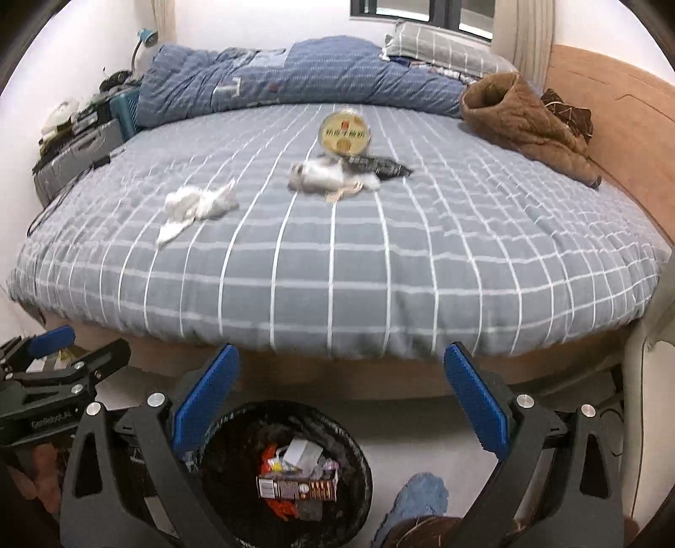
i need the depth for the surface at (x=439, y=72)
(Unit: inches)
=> 30.0 in
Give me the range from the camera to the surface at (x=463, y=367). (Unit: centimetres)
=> 9.0 cm
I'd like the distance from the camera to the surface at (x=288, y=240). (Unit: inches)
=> 9.2 in
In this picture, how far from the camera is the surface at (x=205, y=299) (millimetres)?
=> 212 mm
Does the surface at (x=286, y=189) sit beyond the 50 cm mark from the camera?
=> no
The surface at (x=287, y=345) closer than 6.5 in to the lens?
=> no
